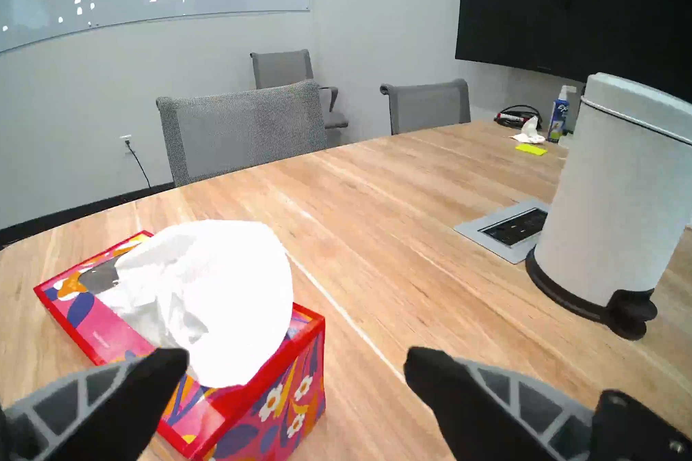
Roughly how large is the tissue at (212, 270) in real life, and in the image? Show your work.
True span ≈ 10.9 cm
Edge pixels: (151, 344), (254, 221)
Span in the image = √((254 - 151)² + (344 - 221)²) = 160 px
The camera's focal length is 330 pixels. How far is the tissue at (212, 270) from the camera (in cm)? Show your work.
Depth = focal length · true span / span in the image = 330 · 10.9 / 160 = 22.5 cm
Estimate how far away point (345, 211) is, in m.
0.61
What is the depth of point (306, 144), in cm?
93.5
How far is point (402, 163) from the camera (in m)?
0.81
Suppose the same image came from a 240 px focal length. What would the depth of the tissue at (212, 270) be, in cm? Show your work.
Depth = focal length · true span / span in the image = 240 · 10.9 / 160 = 16.4 cm
